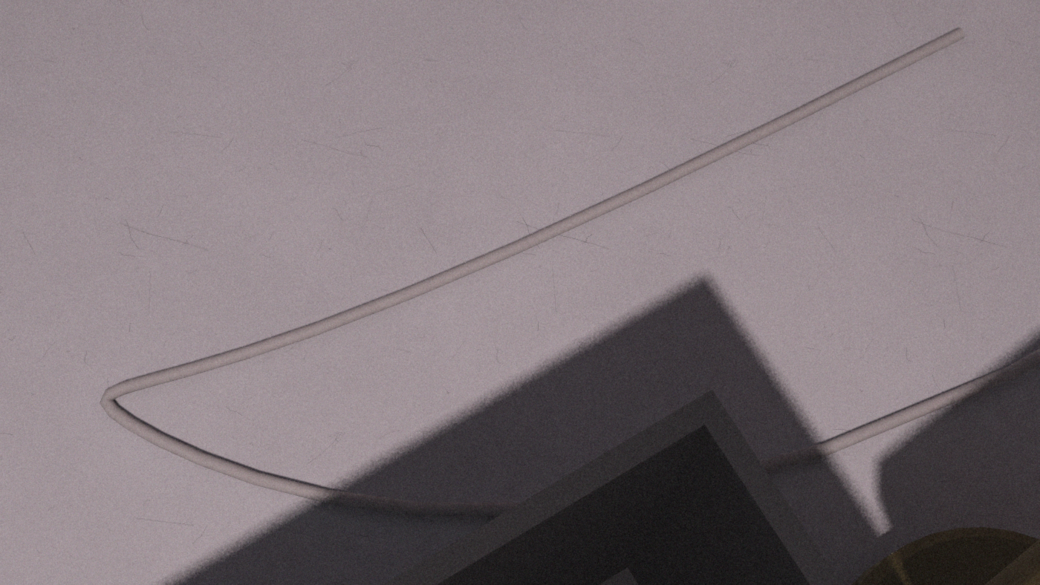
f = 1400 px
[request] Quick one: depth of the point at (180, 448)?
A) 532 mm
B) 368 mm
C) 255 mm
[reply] A) 532 mm
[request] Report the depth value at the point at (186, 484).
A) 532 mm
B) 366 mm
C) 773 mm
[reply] A) 532 mm
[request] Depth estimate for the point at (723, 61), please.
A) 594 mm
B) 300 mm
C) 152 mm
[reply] A) 594 mm
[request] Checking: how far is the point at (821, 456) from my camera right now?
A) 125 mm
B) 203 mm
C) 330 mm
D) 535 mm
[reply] D) 535 mm
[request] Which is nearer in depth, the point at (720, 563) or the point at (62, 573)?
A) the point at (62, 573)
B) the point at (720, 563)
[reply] B) the point at (720, 563)
